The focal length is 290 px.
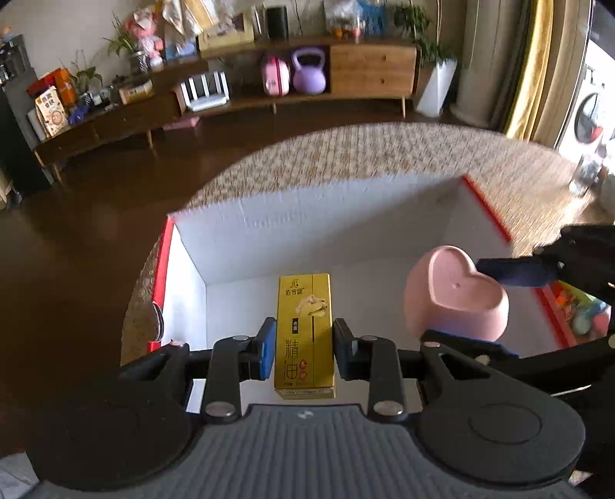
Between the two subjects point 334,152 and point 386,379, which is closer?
point 386,379

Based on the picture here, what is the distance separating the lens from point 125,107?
3.966 ft

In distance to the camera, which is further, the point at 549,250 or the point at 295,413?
the point at 549,250

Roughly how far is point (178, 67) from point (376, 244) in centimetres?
155.3

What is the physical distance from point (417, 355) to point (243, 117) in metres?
1.79

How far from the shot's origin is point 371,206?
263 mm

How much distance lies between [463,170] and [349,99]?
1.50 m

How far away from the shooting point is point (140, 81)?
46.75 inches

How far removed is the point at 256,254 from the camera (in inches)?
10.76

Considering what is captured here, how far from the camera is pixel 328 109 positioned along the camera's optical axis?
1.58 m

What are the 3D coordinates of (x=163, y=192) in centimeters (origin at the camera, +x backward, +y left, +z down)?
(-123.4, 67.4, -30.5)

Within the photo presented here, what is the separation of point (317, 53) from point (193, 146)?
0.84 meters

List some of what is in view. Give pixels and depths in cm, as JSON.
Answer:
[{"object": "pink heart-shaped dish", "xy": [456, 294], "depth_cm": 14.9}, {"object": "red-edged box", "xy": [308, 215], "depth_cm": 25.4}]

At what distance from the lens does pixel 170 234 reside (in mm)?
214

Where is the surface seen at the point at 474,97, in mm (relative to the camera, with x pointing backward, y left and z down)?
(-1386, -1067, -1008)

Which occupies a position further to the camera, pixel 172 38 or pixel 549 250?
pixel 172 38

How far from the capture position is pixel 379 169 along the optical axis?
16.61 inches

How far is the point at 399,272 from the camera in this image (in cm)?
29.9
